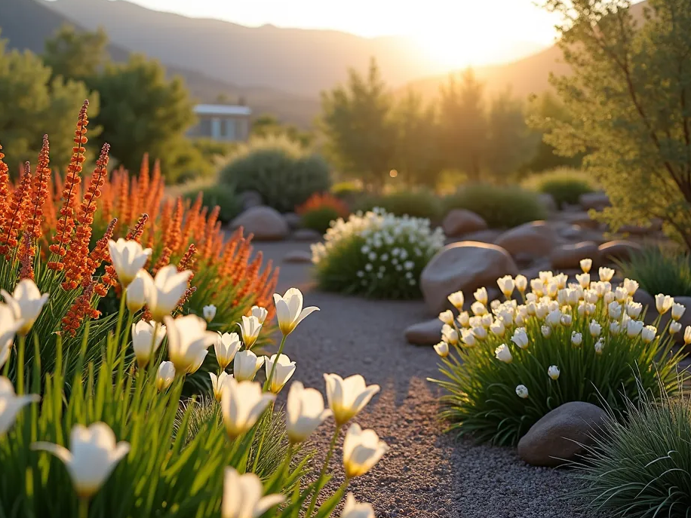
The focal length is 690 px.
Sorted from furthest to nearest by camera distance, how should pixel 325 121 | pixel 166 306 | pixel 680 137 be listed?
1. pixel 325 121
2. pixel 680 137
3. pixel 166 306

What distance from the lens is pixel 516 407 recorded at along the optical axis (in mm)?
4567

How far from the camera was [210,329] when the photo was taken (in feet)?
18.0

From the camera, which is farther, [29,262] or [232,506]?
[29,262]

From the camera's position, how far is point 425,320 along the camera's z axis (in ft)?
28.1

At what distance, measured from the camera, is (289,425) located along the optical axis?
188 centimetres

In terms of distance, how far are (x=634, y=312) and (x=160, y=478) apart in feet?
10.6

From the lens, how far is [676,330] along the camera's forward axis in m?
4.21

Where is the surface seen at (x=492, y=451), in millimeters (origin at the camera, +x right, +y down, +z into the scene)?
(944, 1232, 4431)

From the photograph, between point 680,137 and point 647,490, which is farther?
point 680,137

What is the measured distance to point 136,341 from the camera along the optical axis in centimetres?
206

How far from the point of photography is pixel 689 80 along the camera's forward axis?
830 centimetres

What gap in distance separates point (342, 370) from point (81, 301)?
3908 mm

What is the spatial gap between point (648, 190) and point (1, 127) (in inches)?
597

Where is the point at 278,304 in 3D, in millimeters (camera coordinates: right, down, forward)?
(-234, 158, 2413)

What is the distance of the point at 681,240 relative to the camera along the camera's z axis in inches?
393

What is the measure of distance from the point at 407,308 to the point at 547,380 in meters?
4.85

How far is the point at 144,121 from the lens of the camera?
25.7m

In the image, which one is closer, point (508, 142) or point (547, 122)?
point (547, 122)

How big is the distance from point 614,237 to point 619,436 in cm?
835

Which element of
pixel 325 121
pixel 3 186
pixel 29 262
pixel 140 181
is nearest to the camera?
pixel 29 262

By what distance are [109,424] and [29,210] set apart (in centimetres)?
176

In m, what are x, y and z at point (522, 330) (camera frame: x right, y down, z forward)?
(1.03, 0.42, 4.05)
